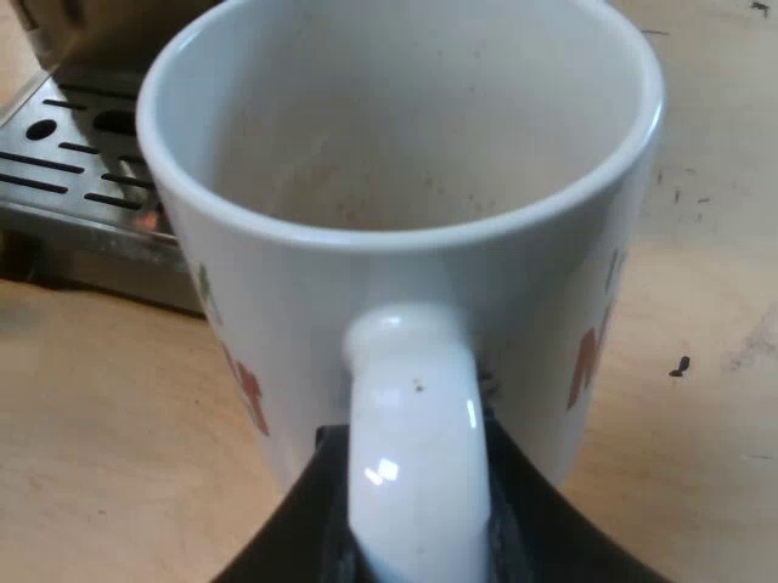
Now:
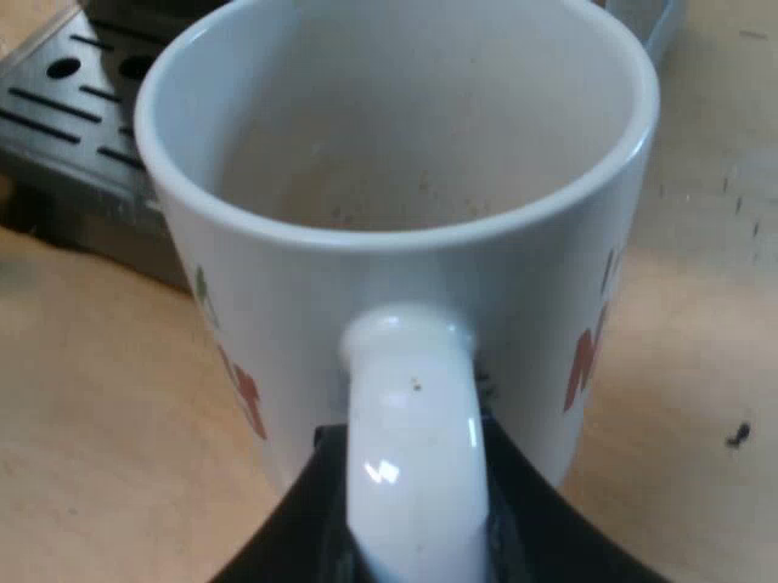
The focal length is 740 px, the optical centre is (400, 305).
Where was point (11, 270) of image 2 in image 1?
[13, 315]
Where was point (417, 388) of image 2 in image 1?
moved
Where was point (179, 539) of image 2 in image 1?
[200, 521]
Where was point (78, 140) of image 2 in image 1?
[64, 190]
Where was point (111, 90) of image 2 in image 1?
[89, 144]
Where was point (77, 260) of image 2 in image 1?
[72, 298]
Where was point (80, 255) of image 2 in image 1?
[75, 294]
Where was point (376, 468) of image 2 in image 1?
moved
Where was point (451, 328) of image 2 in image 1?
moved
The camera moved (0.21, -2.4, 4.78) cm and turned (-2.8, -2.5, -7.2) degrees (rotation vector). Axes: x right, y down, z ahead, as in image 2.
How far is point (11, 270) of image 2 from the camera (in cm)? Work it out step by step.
In image 1: (13, 315)
Lens distortion: small
Corrected for the turn = (13, 315) rotated by (2.8, 2.5, 7.2) degrees = (56, 233)
Disparity in x = 56 - 11 = 45 px
Pixels from centre = 56 - 400 = -344 px
Depth = (focal length * move right - pixels from centre * move ahead) / disparity = (740 * 0.21 - (-344) * 4.78) / 45 = (155.4 - (-1644.32)) / 45 = 1799.72 / 45 = 40.0 cm
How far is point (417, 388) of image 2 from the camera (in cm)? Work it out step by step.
In image 1: it moved, so can't triangulate
Depth by eye ~ 9.5 cm
